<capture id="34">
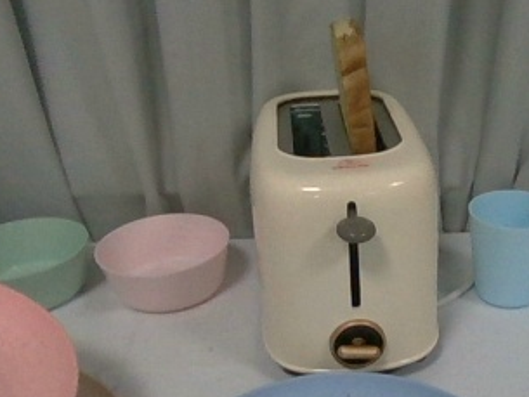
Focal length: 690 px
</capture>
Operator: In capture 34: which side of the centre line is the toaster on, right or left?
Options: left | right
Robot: right
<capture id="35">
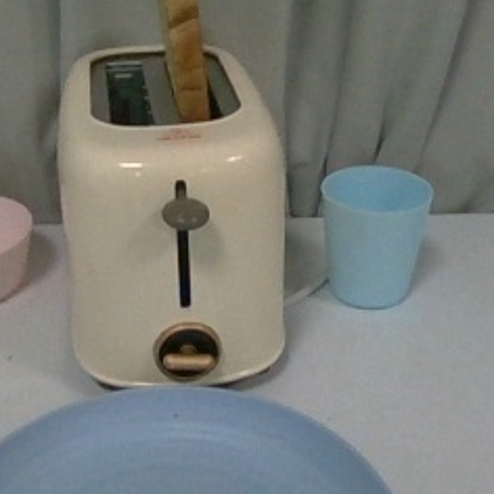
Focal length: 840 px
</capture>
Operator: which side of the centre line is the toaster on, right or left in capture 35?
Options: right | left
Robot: left
